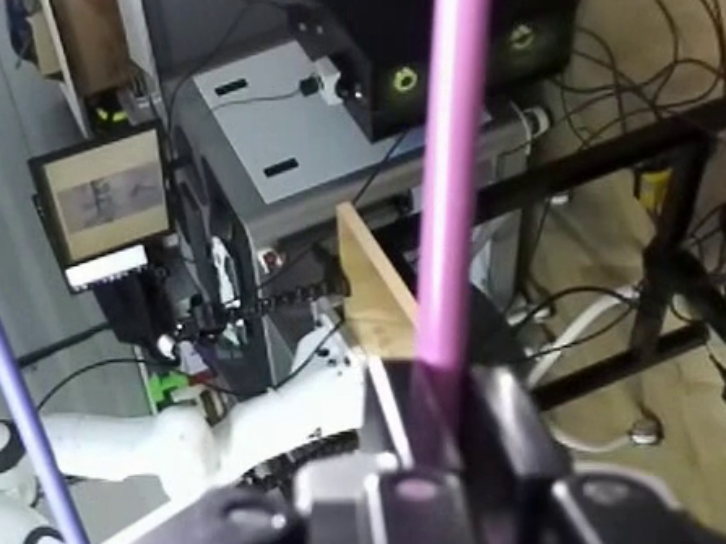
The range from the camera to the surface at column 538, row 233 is 11.0 feet.
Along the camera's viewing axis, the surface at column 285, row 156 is 9.5 feet out.
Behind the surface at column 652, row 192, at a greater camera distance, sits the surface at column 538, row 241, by 2.5 feet.
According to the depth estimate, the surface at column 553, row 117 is 9.8 feet from the camera.
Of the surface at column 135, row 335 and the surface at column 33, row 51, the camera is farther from the surface at column 135, row 335.
